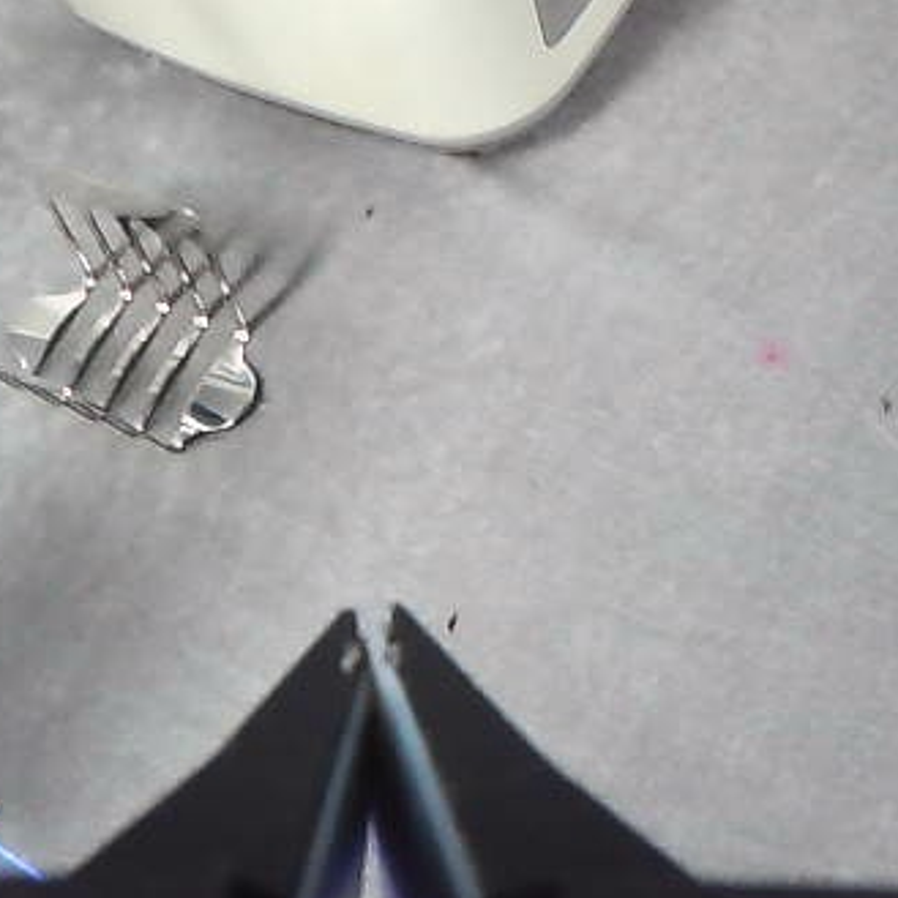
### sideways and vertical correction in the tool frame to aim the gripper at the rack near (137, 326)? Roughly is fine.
9 cm to the left, 7 cm down

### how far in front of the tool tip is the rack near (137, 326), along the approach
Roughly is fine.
34 cm

